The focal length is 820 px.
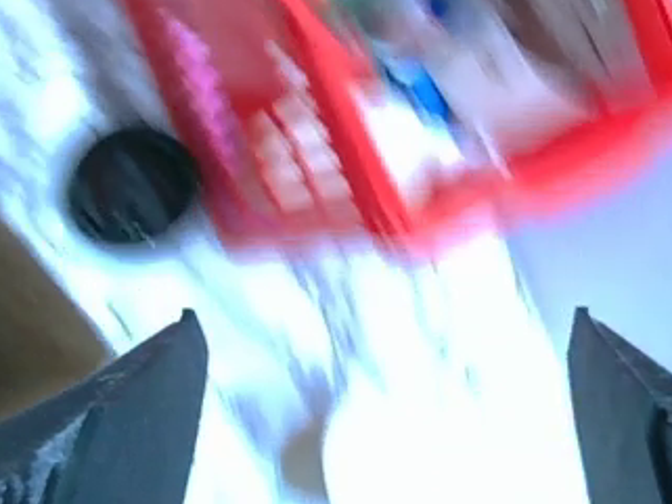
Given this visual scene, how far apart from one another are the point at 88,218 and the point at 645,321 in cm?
45.6

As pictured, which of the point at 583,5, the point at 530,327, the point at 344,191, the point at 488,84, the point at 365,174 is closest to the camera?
the point at 365,174

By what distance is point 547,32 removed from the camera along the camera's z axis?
519mm

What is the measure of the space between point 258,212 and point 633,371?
439 mm

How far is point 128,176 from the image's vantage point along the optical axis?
0.562m

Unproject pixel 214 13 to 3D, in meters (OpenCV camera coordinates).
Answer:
(-0.068, -0.137, 0.475)

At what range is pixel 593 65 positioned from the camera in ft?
1.804

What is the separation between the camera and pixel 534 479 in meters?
0.722

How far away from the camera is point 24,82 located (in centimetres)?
55.9

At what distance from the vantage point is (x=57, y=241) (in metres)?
0.551

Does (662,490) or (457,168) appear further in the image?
(457,168)

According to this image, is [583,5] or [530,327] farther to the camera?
[530,327]

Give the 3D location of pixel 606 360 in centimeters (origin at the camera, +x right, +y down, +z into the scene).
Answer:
(3.9, 1.6, 11.6)

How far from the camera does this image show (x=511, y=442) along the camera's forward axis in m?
0.718

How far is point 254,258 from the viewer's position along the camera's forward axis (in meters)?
0.623

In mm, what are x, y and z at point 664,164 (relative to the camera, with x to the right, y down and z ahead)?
(259, -69, 624)

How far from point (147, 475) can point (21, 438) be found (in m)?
0.022

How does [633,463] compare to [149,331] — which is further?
[149,331]

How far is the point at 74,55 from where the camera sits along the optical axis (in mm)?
580

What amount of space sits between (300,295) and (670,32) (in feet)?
1.096

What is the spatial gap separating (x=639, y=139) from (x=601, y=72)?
55 millimetres

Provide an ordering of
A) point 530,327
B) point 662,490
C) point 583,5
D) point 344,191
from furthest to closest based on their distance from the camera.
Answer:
1. point 530,327
2. point 583,5
3. point 344,191
4. point 662,490

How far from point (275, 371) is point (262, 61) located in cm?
25.1
